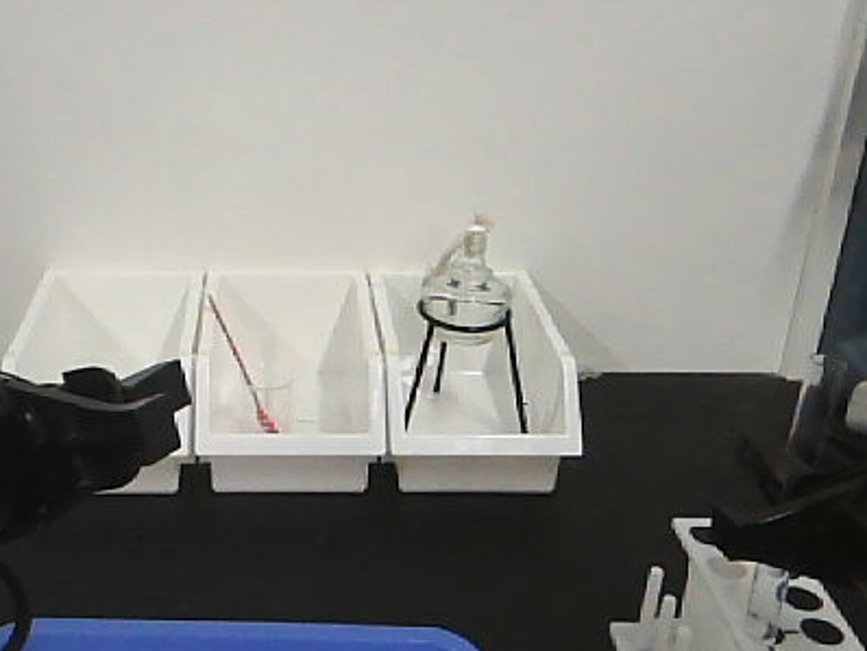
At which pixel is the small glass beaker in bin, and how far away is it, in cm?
(273, 406), 99.3 cm
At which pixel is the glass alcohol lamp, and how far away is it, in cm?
(467, 301), 94.3 cm
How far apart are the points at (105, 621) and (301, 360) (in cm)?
41.1
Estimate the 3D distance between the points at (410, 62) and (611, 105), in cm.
19.0
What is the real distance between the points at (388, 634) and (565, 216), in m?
0.48
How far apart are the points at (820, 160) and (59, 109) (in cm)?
70.5
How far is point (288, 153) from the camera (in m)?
1.00
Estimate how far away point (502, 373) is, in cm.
106.0
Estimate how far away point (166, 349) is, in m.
1.06
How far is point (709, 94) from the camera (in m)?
0.99
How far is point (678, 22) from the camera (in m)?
0.95
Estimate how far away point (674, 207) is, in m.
1.02
